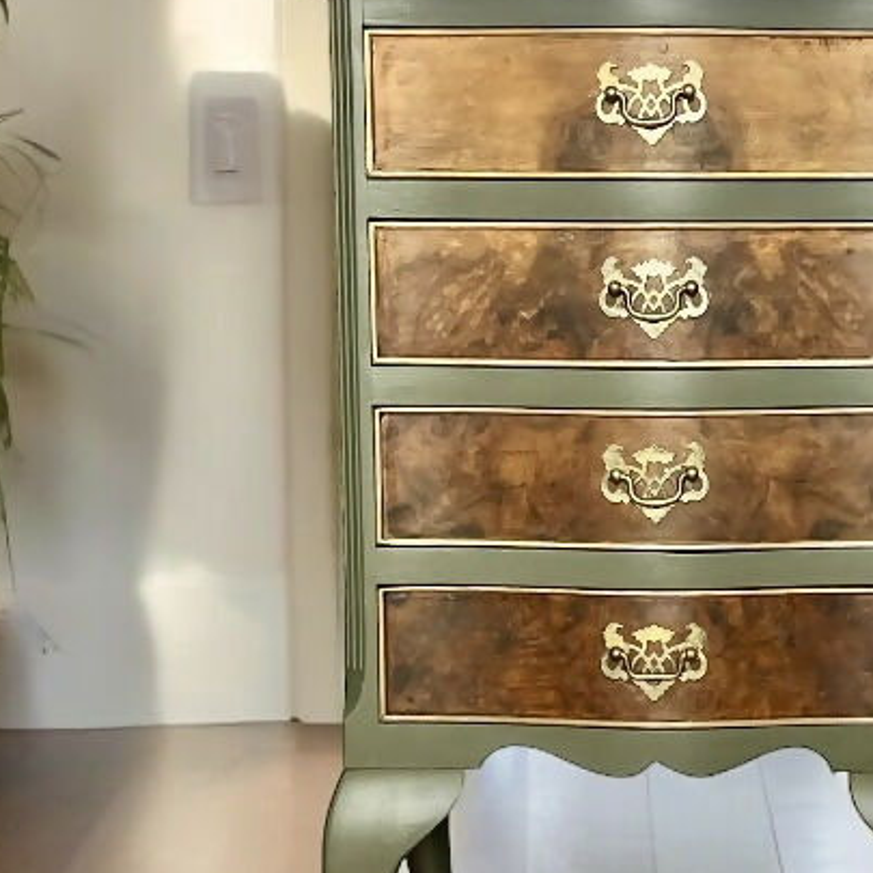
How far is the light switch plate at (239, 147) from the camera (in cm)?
275.6
